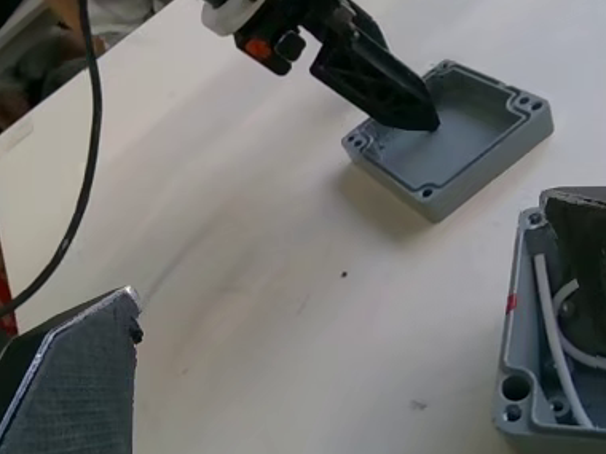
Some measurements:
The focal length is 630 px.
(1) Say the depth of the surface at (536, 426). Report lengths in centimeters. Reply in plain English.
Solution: The camera sees the surface at (536, 426) at a depth of 15.9 cm.
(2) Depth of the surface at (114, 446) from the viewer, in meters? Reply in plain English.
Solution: The depth of the surface at (114, 446) is 0.086 m.
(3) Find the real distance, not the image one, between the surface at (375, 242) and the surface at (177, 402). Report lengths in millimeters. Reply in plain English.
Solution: Measured point to point, the surface at (375, 242) and the surface at (177, 402) are 121 mm apart.
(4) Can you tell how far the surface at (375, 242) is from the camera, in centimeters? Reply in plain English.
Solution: Relative to the camera, the surface at (375, 242) sits at a depth of 29.9 cm.
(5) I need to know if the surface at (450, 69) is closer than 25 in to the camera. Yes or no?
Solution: Yes.
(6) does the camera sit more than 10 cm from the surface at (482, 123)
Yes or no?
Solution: Yes.
